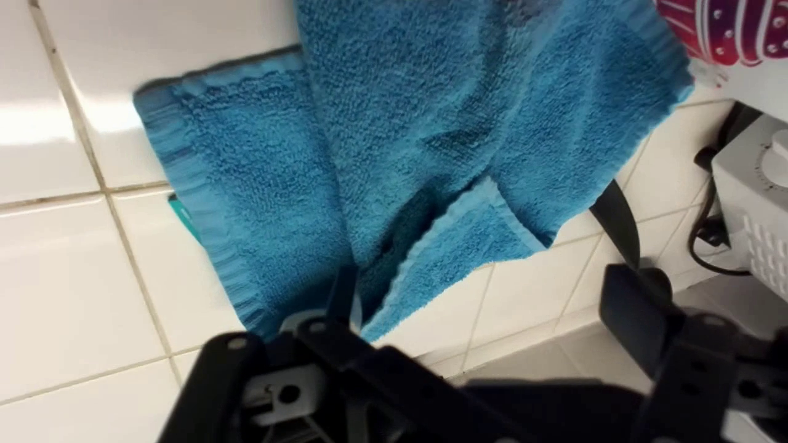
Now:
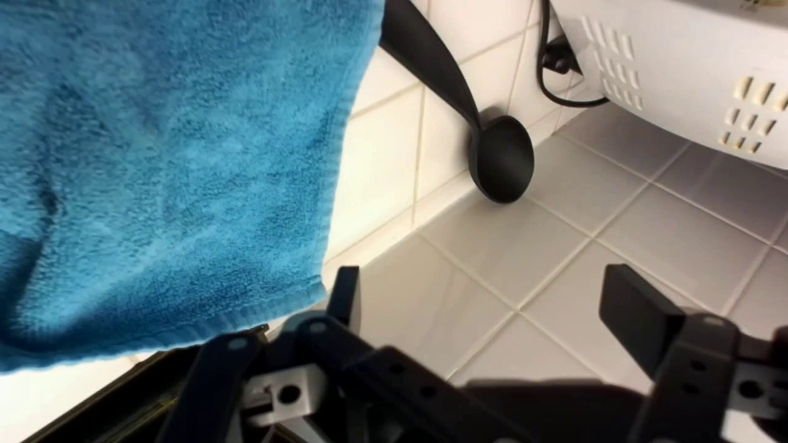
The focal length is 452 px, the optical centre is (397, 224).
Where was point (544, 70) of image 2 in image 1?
[697, 239]
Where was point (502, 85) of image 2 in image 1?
[658, 243]
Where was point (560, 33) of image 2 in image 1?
[718, 213]
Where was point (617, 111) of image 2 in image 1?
[757, 285]
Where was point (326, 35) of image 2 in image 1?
[565, 205]
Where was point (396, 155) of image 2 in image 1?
[562, 279]
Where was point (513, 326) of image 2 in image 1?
out of view
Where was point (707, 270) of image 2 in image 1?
out of view
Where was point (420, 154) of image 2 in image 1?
[579, 282]
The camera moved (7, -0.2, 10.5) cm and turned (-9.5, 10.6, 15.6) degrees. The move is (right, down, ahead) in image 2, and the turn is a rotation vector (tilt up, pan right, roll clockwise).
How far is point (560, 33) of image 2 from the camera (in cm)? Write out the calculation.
In image 1: (718, 213)
Lens distortion: small
With the camera's turn undone = (718, 213) rotated by (9.5, -10.6, -15.6) degrees = (591, 73)
Parallax in y = 73 - 33 = 40 px
Pixels from centre = 73 - 224 = -151 px
Depth = (focal length * move down - pixels from centre * move ahead) / parallax = (452 * (-0.2) - (-151) * 10.5) / 40 = (-90.4 - (-1585.5)) / 40 = 1495.1 / 40 = 37.4 cm
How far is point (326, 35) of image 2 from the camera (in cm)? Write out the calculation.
In image 1: (565, 205)
Lens distortion: small
With the camera's turn undone = (565, 205) rotated by (9.5, -10.6, -15.6) degrees = (458, 99)
Parallax in x = 458 - 326 = 132 px
Pixels from centre = 458 - 397 = 61 px
Depth = (focal length * move right - pixels from centre * move ahead) / parallax = (452 * 7 - 61 * 10.5) / 132 = (3164 - 640.5) / 132 = 2523.5 / 132 = 19.1 cm
